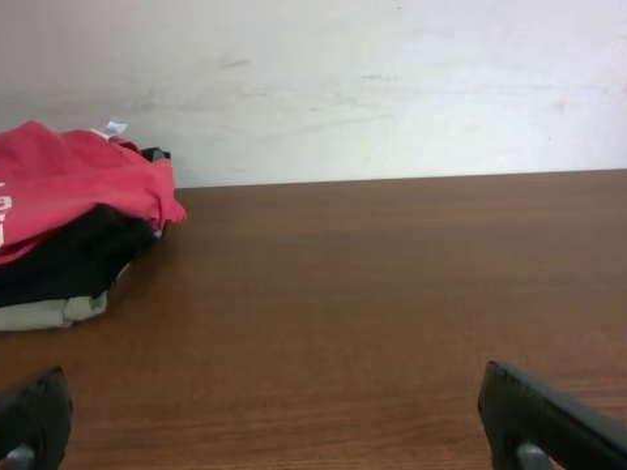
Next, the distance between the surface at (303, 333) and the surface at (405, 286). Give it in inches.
Around 4.6in, point to point.
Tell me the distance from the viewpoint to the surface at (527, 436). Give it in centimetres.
I'd say 8.2cm.
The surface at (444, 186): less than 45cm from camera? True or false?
false
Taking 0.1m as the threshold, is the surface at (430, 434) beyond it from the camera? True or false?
true
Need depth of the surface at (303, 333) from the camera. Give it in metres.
About 0.353m.
